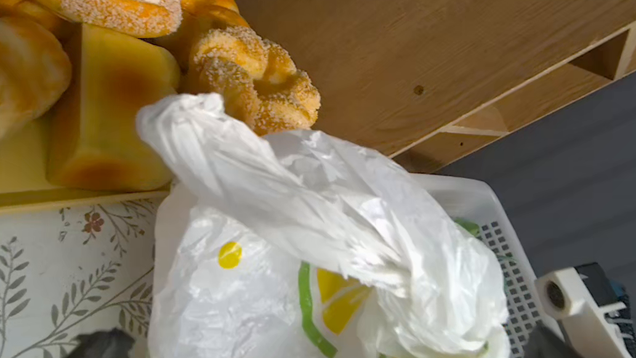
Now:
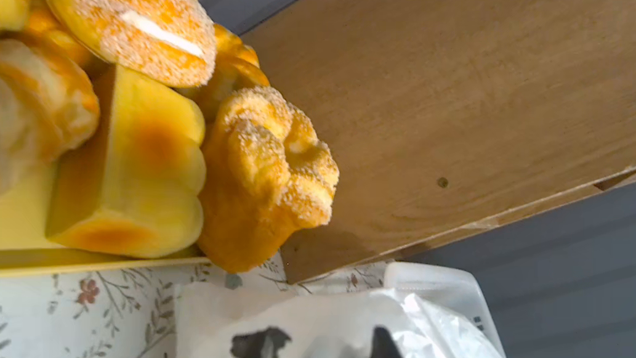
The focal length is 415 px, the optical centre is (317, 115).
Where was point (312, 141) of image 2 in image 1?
[290, 71]
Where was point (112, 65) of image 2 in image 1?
[79, 24]
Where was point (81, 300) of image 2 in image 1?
[88, 229]
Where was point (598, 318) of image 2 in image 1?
[618, 208]
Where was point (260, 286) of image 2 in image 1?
hidden
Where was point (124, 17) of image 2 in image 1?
out of view
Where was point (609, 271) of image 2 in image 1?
[627, 160]
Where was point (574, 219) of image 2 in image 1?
[587, 115]
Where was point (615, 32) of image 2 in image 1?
out of view
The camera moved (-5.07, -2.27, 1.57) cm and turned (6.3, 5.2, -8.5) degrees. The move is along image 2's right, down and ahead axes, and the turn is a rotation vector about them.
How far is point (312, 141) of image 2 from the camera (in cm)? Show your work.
Match in image 1: (290, 71)
Lens distortion: small
With the camera's turn undone = (290, 71) rotated by (-6.3, -5.2, 8.5) degrees = (256, 110)
Parallax in x = 256 − 312 = -56 px
Pixels from centre = 256 − 317 = -61 px
Depth = (focal length × move right − pixels from centre × move ahead) ÷ parallax = (415 × (-5.07) − (-61) × 1.57) ÷ (-56) = (-2104.05 − (-95.77)) ÷ (-56) = -2008.28 ÷ (-56) = 35.9 cm
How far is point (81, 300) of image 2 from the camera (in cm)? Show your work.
Match in image 1: (88, 229)
Lens distortion: small, but non-square pixels can throw off triangulation
Estimated depth ≈ 22.5 cm
